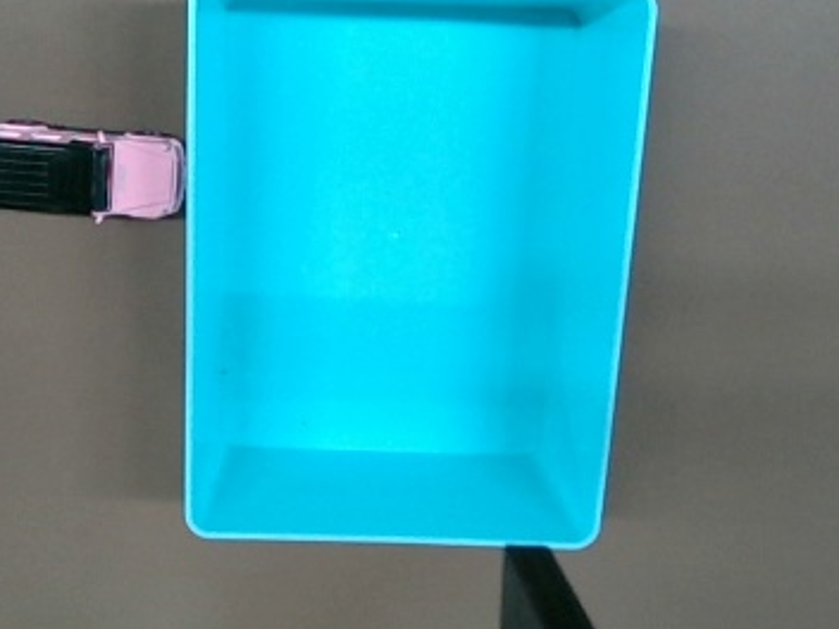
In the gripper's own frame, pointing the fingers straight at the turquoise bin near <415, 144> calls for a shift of 0.09 m right and 0.06 m up.
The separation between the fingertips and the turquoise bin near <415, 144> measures 0.45 m.
